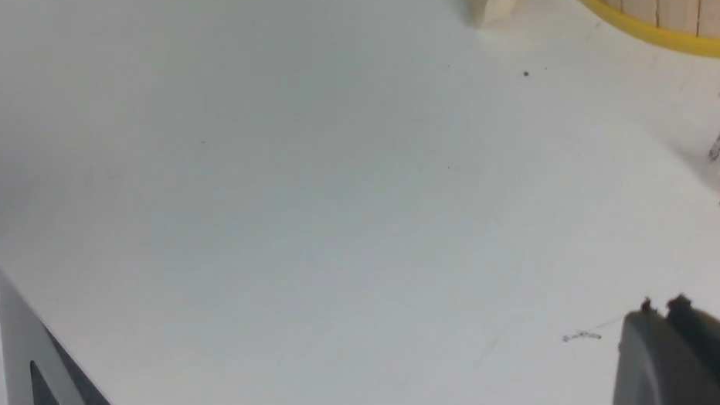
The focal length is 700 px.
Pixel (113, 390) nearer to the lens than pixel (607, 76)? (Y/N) N.
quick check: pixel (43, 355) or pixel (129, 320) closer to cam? Pixel (129, 320).
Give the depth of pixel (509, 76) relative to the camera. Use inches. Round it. 15 inches.
